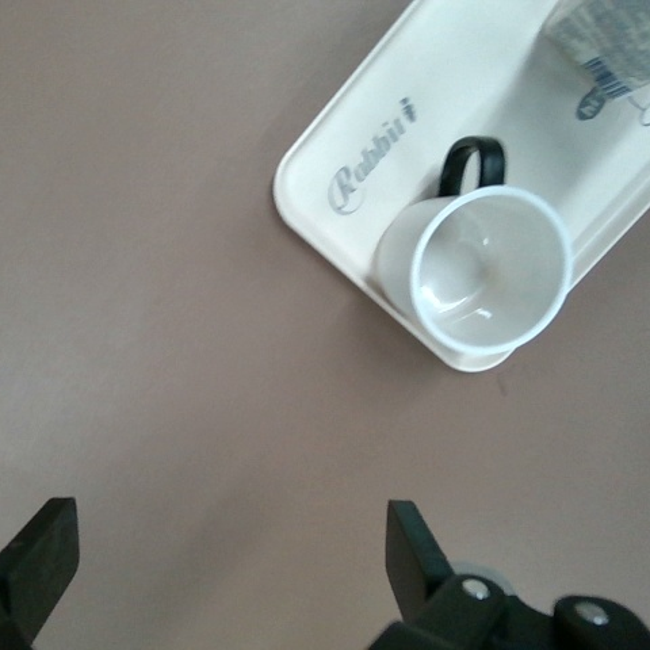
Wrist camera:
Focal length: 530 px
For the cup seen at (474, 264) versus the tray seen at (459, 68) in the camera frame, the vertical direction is down.
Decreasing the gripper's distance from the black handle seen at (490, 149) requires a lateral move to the right.
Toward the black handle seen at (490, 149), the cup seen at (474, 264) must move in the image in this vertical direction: up.
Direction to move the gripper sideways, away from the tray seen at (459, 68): left.
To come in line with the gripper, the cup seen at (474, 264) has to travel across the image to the left.
